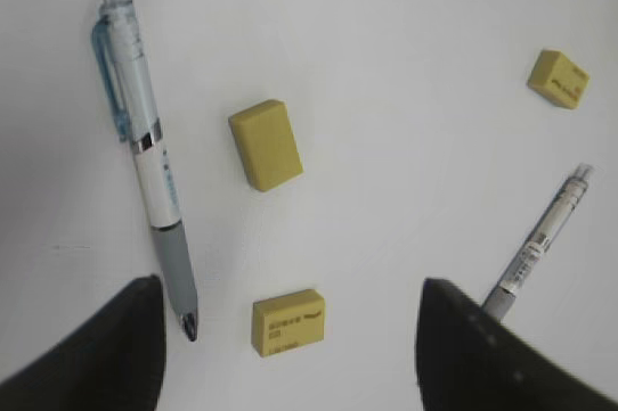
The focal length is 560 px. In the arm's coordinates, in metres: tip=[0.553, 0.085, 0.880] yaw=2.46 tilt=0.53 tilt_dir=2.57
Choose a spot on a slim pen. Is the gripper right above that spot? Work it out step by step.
Slim pen: pixel (147, 166)
Where the gripper would land: (145, 180)
Gap right in the picture ≈ 0.001 m
Gap up in the picture ≈ 0.006 m
Picture right, in the arm's axes = (cos(yaw), sin(yaw)) = (cos(2.46), sin(2.46)) = (-0.777, 0.630)
Picture up, in the arm's axes = (-sin(yaw), cos(yaw)) = (-0.630, -0.777)
Move = gap right × picture right + gap up × picture up = 0.001 × (-0.777, 0.630) + 0.006 × (-0.630, -0.777) = (-0.005, -0.004) m
Goal = tip + move = (0.553, 0.085) + (-0.005, -0.004) = (0.548, 0.081) m
Length of the move = √((-0.005)² + (-0.004)²) = 0.006 m
Lined up (within 0.02 m)? 0.006 < 0.02, so yes
